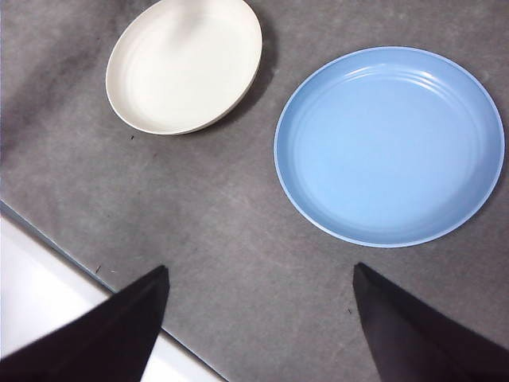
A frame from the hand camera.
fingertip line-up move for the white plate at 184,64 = left 0.094 m, up 0.055 m
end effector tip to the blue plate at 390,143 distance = 0.267 m
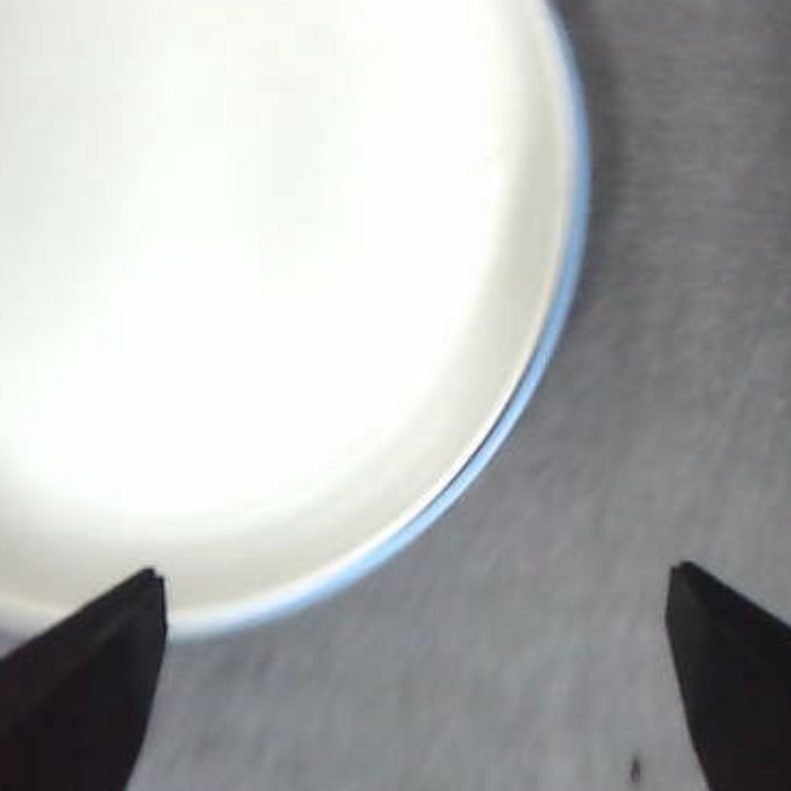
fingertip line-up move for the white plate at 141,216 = left 0.072 m, up 0.017 m
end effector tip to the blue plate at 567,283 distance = 0.115 m
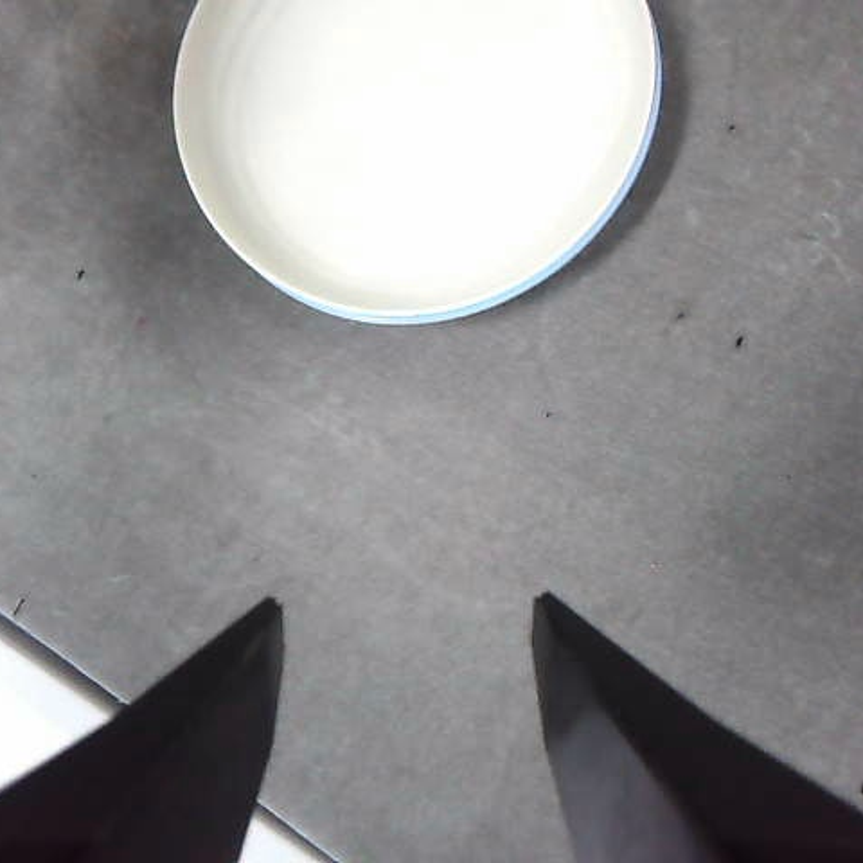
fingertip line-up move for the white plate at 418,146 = right 0.006 m, up 0.059 m
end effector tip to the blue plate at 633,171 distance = 0.247 m
